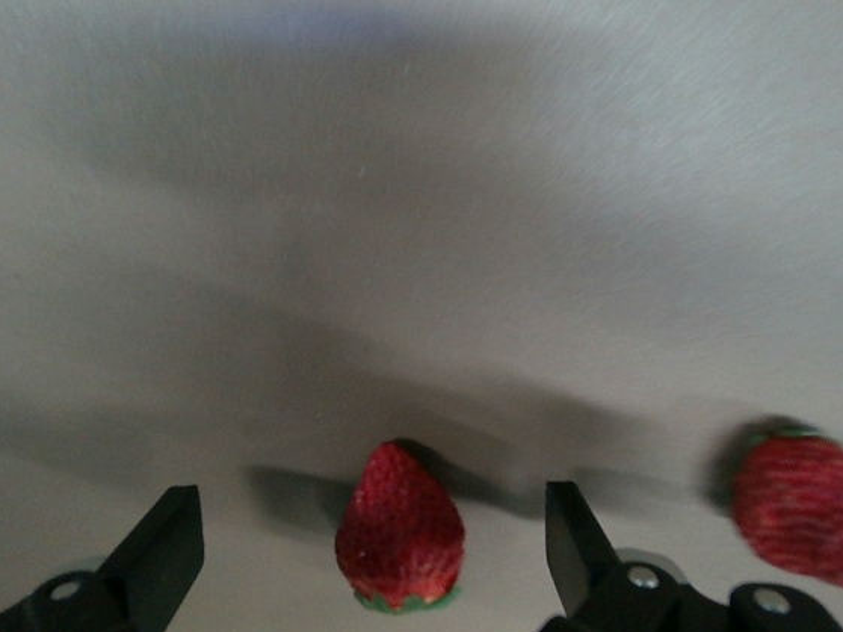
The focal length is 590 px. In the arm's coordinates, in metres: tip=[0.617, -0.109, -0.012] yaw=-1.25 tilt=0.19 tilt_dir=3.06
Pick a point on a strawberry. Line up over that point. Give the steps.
Strawberry: pixel (401, 531)
Going straight down, the gripper lands at: (374, 493)
Gap right in the picture: about 0.009 m
Gap up in the picture: about 0.009 m (measured parallel to the ground, though from here the point appears below the landing spot)
Picture right, in the arm's axes = (cos(yaw), sin(yaw)) = (cos(-1.25), sin(-1.25)) = (0.315, -0.949)
Picture up, in the arm's axes = (-sin(yaw), cos(yaw)) = (0.949, 0.315)
Move = gap right * picture right + gap up * picture up = 0.009 * (0.315, -0.949) + 0.009 * (0.949, 0.315) = (0.011, -0.006) m
New position = tip + move = (0.617, -0.109) + (0.011, -0.006) = (0.628, -0.115) m
Length of the move = sqrt(0.011^2 + (-0.006)^2) = 0.013 m
Lined up before the move (within 0.02 m)? 0.013 < 0.02, so yes
